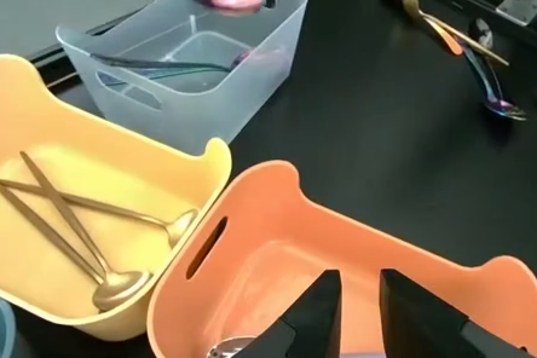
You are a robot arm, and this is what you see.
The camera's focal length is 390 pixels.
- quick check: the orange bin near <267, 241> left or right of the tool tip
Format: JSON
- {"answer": "left"}
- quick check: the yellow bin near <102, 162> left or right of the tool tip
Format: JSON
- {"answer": "left"}
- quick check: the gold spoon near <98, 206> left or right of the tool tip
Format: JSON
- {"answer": "left"}
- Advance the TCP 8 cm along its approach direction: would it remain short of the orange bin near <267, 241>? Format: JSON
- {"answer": true}
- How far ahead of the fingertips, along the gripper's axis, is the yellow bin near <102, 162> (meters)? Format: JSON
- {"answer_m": 0.217}
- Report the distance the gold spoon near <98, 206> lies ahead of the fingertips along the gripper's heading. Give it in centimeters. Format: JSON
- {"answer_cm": 18.6}
